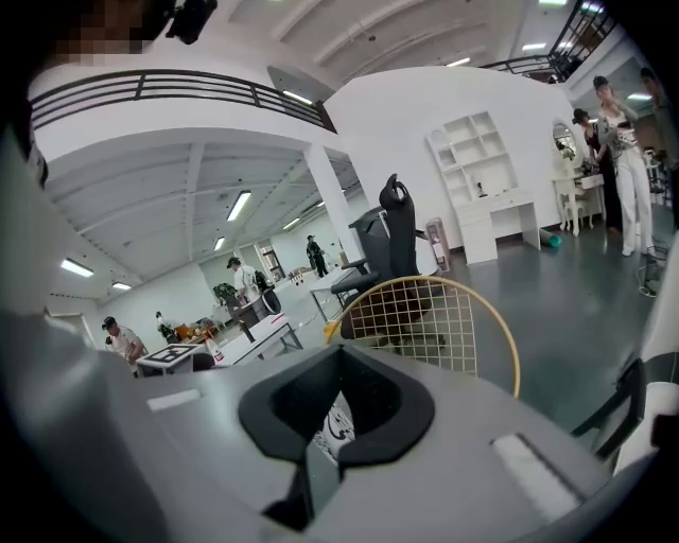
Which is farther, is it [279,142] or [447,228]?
[447,228]

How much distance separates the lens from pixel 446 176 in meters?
1.78

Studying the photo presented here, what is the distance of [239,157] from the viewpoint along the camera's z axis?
1729mm

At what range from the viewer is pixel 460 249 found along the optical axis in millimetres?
2102

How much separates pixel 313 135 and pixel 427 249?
2.22m

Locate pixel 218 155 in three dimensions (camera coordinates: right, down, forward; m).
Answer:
(-1.562, -1.428, 1.461)

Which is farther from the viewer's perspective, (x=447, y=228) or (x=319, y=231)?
(x=319, y=231)

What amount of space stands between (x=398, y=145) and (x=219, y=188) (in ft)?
9.44

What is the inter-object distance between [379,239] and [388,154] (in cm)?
172.1

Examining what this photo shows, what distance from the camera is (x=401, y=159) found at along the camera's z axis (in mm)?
2086

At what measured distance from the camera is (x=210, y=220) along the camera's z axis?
116.28 inches

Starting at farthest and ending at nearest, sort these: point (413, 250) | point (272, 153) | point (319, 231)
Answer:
point (319, 231), point (272, 153), point (413, 250)

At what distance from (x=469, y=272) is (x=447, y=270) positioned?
281 millimetres

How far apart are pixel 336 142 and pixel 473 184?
2.24 m

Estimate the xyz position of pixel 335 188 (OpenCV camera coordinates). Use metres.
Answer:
(-0.088, -1.106, 2.064)

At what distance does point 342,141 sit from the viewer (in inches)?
97.68

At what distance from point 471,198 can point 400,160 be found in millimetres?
1175

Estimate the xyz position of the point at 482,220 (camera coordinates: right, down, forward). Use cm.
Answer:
(160.3, -55.9, 145.2)

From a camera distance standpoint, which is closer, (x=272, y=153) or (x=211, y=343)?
(x=211, y=343)

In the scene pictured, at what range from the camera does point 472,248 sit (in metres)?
1.61

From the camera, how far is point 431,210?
2164 mm

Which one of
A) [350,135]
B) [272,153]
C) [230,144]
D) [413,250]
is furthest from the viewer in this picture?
[350,135]

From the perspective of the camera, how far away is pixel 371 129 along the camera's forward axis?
83.37 inches
